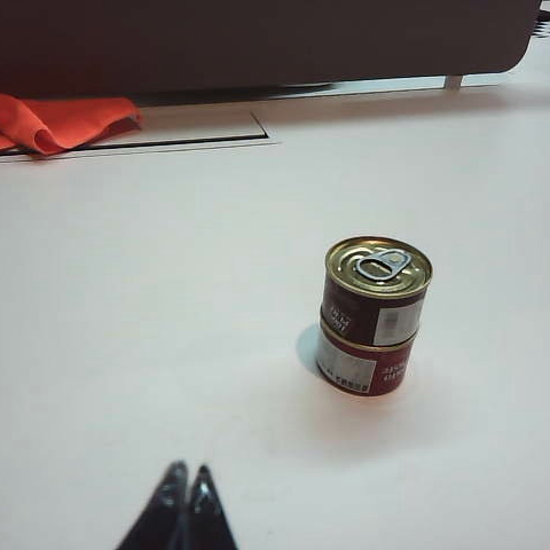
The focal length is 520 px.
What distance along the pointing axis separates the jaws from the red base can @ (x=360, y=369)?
0.158 meters or so.

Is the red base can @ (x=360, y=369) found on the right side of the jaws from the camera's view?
yep

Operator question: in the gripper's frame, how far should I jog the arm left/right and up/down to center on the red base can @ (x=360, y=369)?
Move 0.072 meters right and 0.102 meters down.

